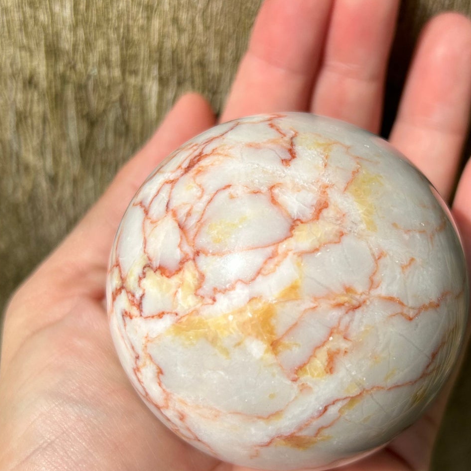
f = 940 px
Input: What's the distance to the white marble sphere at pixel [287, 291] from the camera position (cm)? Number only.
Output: 18.1
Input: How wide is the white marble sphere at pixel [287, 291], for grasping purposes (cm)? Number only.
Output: 7.2
